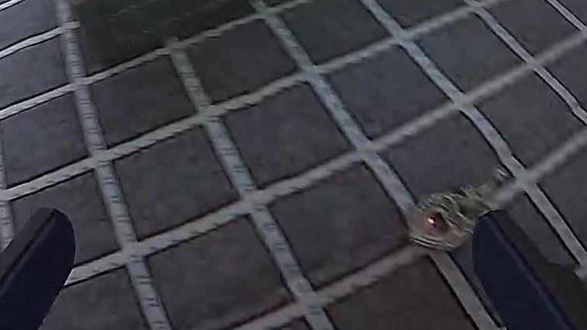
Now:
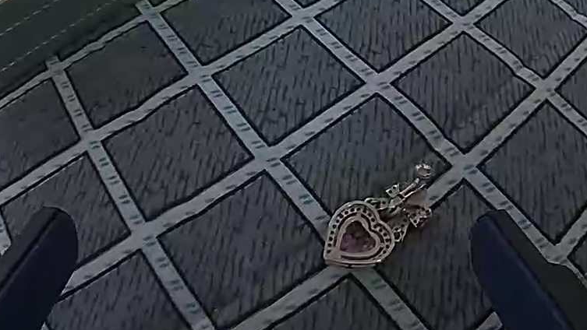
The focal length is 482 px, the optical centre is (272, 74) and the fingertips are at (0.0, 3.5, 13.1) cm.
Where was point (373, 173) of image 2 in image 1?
[453, 175]
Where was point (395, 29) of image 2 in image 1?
[478, 59]
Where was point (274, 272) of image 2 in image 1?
[364, 245]
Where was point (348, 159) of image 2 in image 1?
[433, 160]
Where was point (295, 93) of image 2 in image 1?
[392, 99]
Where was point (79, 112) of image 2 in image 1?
[197, 88]
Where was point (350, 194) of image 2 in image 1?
[434, 189]
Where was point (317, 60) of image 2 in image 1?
[412, 75]
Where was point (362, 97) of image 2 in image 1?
[448, 112]
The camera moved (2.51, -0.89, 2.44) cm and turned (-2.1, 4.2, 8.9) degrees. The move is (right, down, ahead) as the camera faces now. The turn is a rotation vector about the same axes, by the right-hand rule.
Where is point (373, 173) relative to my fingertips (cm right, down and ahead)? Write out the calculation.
Match in image 1: (453, 175)
Lens distortion: too large to triangulate
Depth ≈ 13.3 cm
Right of the camera = (x - centre x) × depth / focal length = (373 - 272) × 13.3 / 482 = 2.8 cm
Down from the camera = (y - centre y) × depth / focal length = (173 - 74) × 13.3 / 482 = 2.7 cm
Offset = (right, down, depth) - fingertips = (2.8, 2.7, 13.3) - (0.0, 3.5, 13.1) = (2.8, -0.8, 0.2) cm
Between the fingers? maybe
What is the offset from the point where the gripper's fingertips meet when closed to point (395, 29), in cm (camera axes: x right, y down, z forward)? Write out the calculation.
Match in image 1: (478, 59)
Lens distortion: too large to triangulate
Depth ≈ 16.7 cm
Right of the camera = (x - centre x) × depth / focal length = (395 - 272) × 16.7 / 482 = 4.3 cm
Down from the camera = (y - centre y) × depth / focal length = (29 - 74) × 16.7 / 482 = -1.6 cm
Offset = (right, down, depth) - fingertips = (4.3, -1.6, 16.7) - (0.0, 3.5, 13.1) = (4.3, -5.1, 3.6) cm
Between the fingers? no
